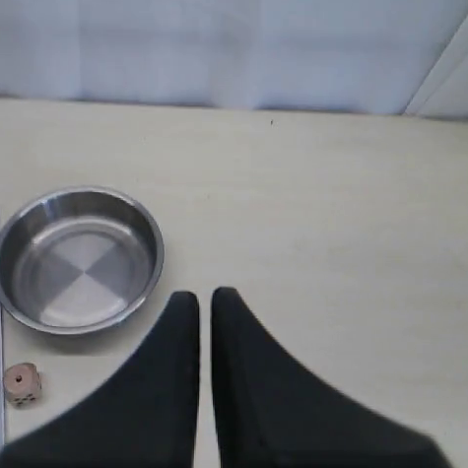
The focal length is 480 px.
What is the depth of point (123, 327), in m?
0.519
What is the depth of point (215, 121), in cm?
71.3
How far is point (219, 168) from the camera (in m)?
0.658
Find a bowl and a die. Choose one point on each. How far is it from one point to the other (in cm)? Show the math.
Bowl: at (78, 258), depth ~ 56.5 cm
Die: at (23, 381), depth ~ 45.4 cm
Gap across the image ~ 10.7 cm
Depth gap = 56.5 - 45.4 = 11.1 cm
Total distance = sqrt(gap across the image**2 + depth gap**2) = sqrt(10.7**2 + 11.1**2) = 15.4 cm
